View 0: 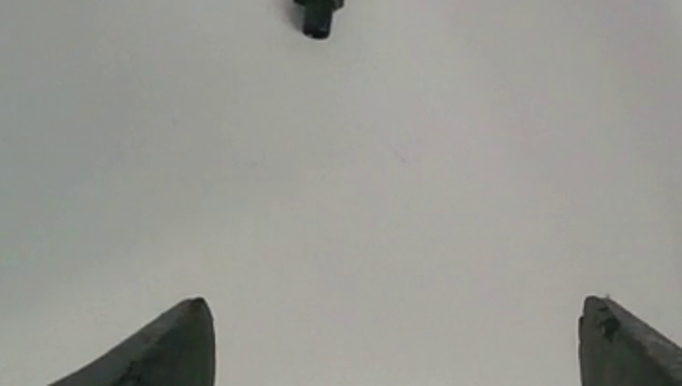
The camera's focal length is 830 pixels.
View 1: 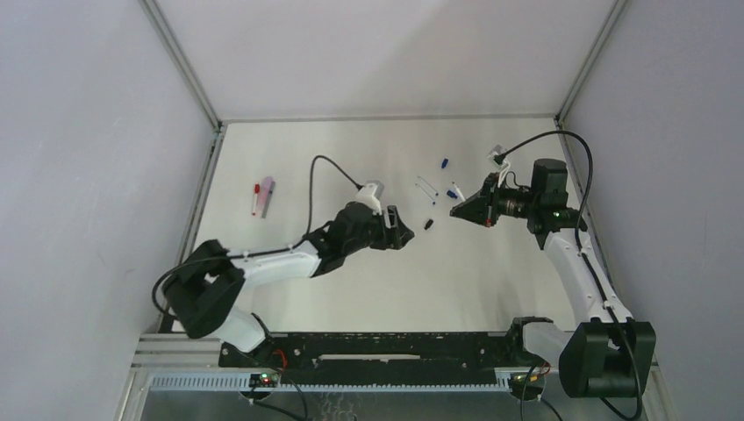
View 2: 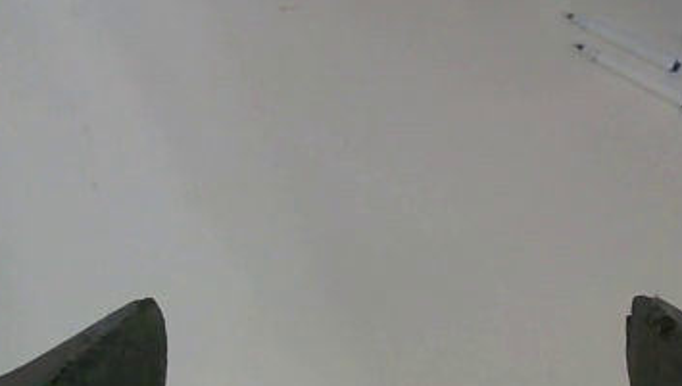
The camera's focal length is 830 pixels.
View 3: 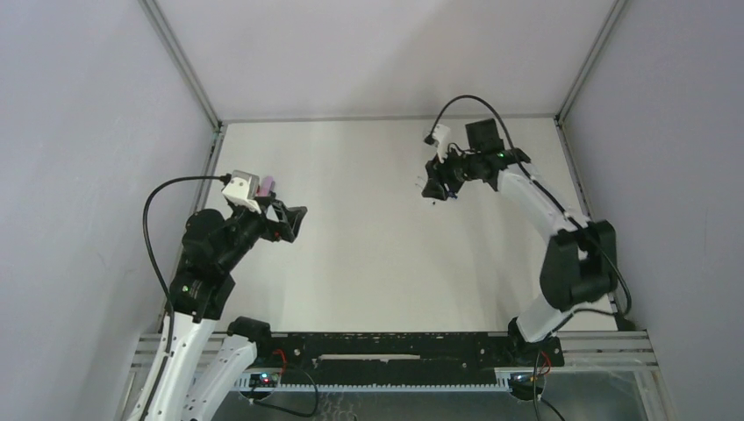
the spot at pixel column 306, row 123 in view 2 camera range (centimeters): 51.2
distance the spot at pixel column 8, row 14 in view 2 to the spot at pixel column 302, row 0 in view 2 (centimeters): 18.5
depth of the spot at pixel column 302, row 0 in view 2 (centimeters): 56.5
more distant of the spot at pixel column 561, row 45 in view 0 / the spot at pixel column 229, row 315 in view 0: spot at pixel column 561, row 45 in view 0
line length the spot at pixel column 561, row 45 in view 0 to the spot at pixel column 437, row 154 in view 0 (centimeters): 7.9
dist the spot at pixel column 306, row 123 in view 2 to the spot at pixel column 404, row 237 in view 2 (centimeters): 9.6
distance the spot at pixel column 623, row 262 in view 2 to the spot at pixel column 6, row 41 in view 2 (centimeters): 39.8
